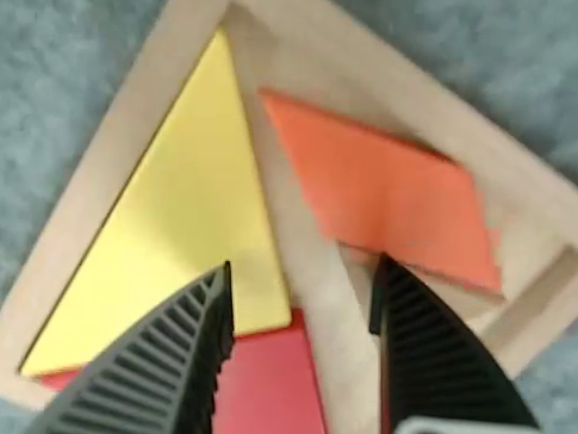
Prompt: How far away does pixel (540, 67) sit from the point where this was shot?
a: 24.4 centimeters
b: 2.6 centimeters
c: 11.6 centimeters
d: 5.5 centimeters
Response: c

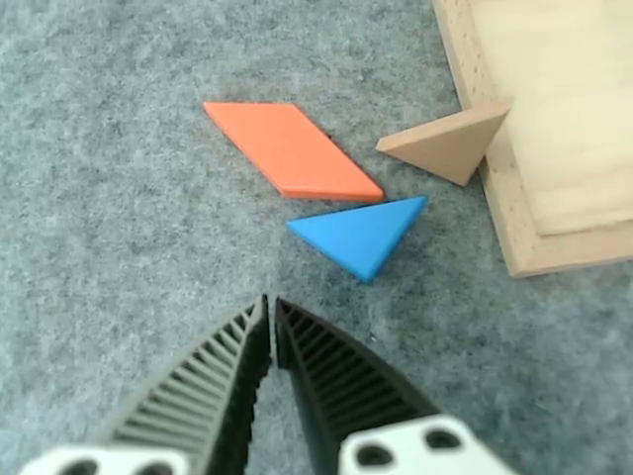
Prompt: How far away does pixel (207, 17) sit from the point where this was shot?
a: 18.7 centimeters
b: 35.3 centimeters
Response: a

